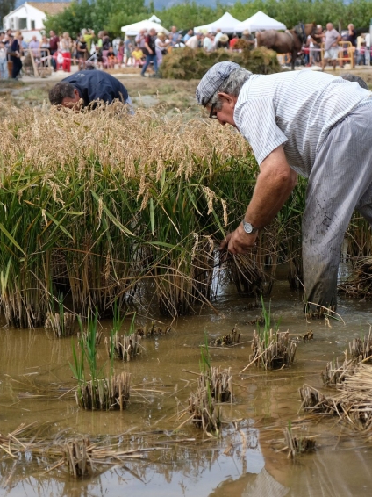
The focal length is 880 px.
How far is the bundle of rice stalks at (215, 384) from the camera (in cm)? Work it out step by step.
Opposite edges: (216, 366), (216, 402)
Actual size ≈ 17.2 cm
Apparent size = 402 - 366 = 36 px
Depth = focal length · actual size / apparent size = 880 · 17.2 / 36 = 420.4 cm
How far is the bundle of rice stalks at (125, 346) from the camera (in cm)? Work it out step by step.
Opposite edges: (107, 346), (141, 346)
Actual size ≈ 20.0 cm
Apparent size = 141 - 107 = 34 px
Depth = focal length · actual size / apparent size = 880 · 20.0 / 34 = 517.6 cm
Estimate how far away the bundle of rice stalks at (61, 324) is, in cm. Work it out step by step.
Opposite edges: (44, 325), (78, 325)
Actual size ≈ 22.1 cm
Apparent size = 78 - 44 = 34 px
Depth = focal length · actual size / apparent size = 880 · 22.1 / 34 = 572.0 cm
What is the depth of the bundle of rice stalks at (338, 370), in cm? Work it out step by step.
Opposite edges: (324, 385), (356, 360)
Actual size ≈ 20.1 cm
Apparent size = √((356 - 324)² + (385 - 360)²) = 41 px
Depth = focal length · actual size / apparent size = 880 · 20.1 / 41 = 431.4 cm
